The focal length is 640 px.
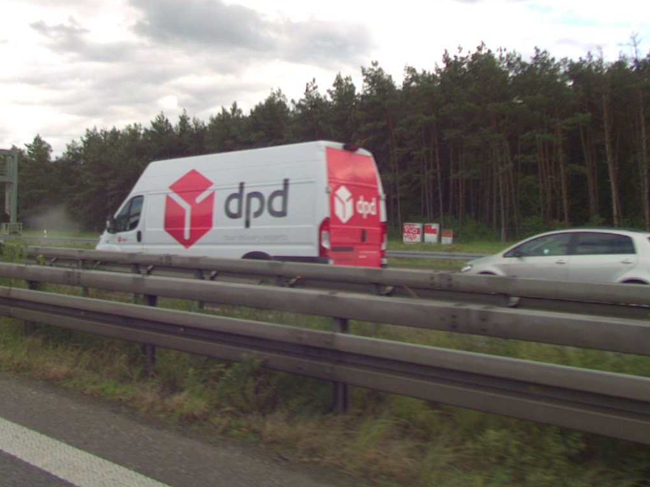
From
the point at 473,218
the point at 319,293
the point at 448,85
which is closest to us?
the point at 319,293

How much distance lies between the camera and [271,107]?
2337 inches

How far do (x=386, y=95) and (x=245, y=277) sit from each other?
4441cm

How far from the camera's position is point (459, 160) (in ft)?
29.3

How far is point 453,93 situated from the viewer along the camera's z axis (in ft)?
163

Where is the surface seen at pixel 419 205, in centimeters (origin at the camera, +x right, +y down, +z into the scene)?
(127, -51, 911)

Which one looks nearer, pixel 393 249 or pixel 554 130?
pixel 393 249

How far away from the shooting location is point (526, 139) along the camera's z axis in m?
53.9

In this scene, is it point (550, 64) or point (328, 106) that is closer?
point (550, 64)

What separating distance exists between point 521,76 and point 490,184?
47.0m

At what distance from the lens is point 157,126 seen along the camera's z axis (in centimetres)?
6813

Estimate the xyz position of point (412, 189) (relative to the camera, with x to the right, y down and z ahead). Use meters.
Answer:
(1.19, -0.73, 9.19)

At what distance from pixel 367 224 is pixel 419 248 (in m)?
0.85

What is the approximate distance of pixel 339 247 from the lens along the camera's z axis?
9796mm

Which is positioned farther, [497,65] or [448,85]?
[448,85]

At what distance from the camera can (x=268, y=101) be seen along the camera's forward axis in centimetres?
5912

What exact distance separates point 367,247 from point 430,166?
56.6 inches

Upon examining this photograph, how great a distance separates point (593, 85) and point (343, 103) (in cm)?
1773

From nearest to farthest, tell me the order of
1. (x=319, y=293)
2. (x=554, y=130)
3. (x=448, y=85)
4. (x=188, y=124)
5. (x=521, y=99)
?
1. (x=319, y=293)
2. (x=521, y=99)
3. (x=554, y=130)
4. (x=448, y=85)
5. (x=188, y=124)

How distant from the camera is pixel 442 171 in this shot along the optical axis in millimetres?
9034

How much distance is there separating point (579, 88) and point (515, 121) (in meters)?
4.39

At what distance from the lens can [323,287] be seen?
7767 millimetres

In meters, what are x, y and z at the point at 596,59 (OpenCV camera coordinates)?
(19.80, -13.32, 50.46)
